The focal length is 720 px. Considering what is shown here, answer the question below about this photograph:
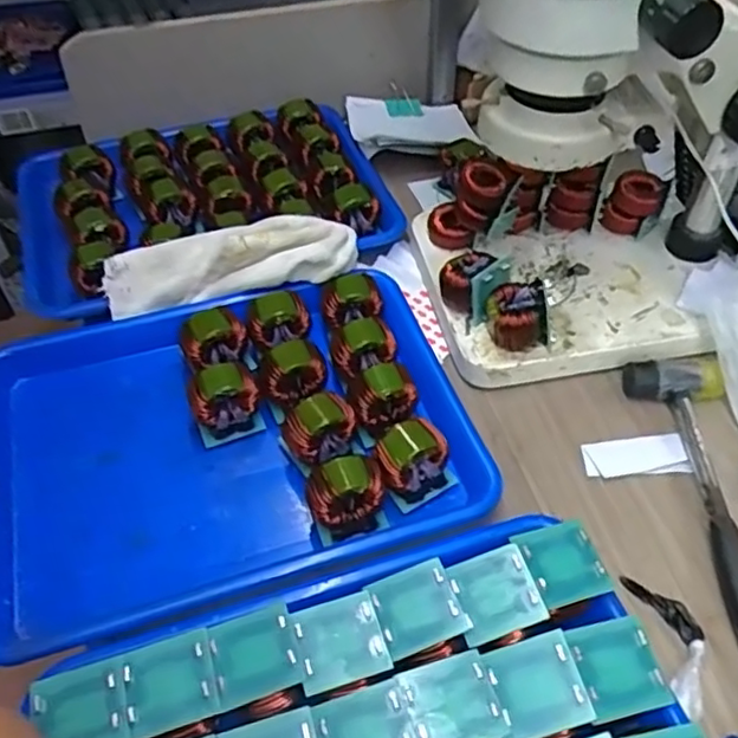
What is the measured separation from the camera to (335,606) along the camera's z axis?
0.399m

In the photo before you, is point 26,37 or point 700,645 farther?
point 26,37

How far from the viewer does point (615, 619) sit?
39.1 cm

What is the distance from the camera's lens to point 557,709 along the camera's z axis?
35.9 centimetres

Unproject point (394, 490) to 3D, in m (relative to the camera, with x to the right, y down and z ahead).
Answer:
(0.017, 0.080, 0.475)

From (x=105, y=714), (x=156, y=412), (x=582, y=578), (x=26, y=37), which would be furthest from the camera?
(x=26, y=37)

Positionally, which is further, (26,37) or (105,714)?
(26,37)

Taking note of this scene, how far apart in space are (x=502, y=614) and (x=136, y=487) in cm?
27.0

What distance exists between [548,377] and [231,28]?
0.482m

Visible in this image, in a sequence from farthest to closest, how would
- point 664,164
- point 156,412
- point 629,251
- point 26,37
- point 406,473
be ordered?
point 26,37
point 664,164
point 629,251
point 156,412
point 406,473

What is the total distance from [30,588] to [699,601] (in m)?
0.417

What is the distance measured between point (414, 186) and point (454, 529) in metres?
0.418

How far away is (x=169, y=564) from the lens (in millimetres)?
469

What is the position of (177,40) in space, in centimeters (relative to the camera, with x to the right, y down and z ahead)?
(-19.6, -33.7, 73.6)

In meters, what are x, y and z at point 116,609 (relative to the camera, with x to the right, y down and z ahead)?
(-0.149, 0.142, 0.426)

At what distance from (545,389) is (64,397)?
1.233ft

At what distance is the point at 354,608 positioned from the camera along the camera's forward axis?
0.396m

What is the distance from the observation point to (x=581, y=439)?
1.731ft

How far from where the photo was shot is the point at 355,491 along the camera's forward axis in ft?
1.454

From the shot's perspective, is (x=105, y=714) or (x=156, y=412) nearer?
(x=105, y=714)

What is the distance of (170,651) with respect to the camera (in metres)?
0.381

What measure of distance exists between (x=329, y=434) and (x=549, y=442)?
16.3 cm

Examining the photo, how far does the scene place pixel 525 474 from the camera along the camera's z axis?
0.516 meters
